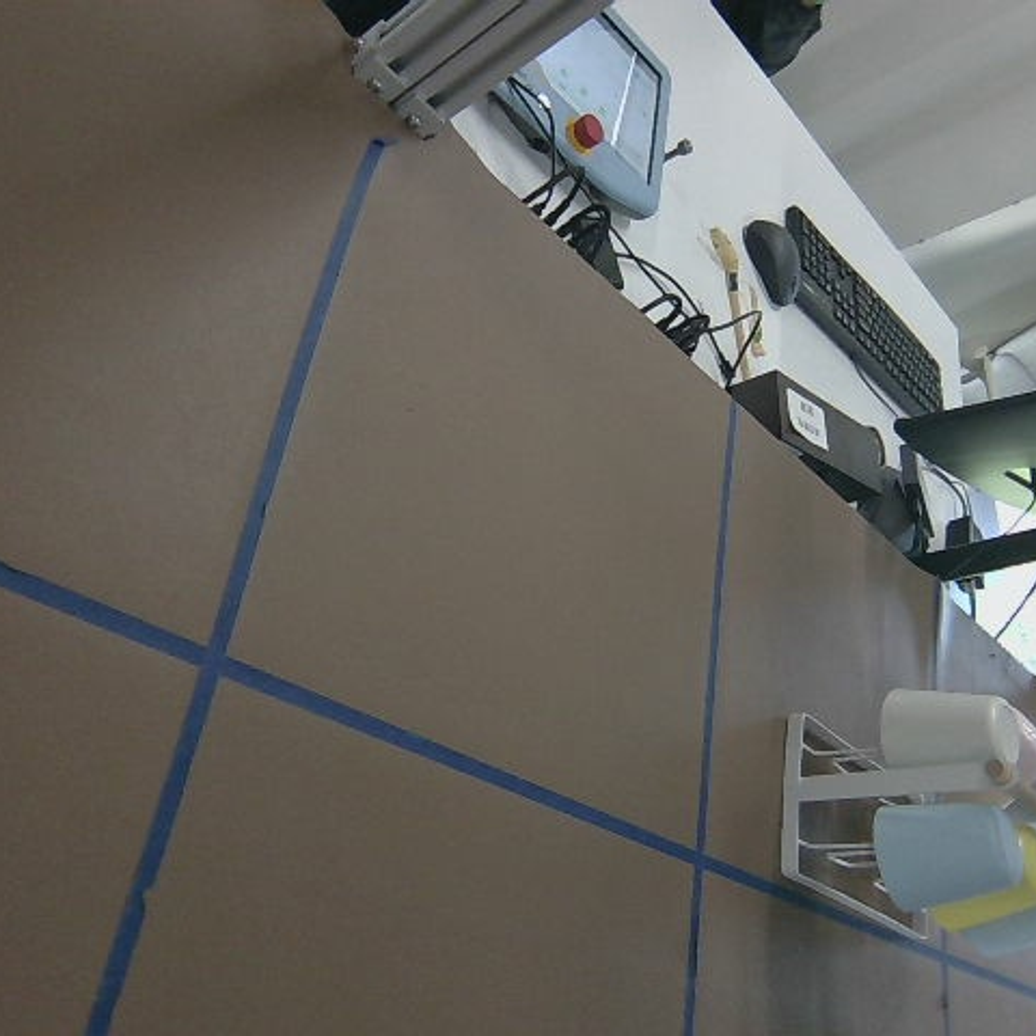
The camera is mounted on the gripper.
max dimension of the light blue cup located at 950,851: 9.8 centimetres
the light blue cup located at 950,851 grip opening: 6.8 centimetres
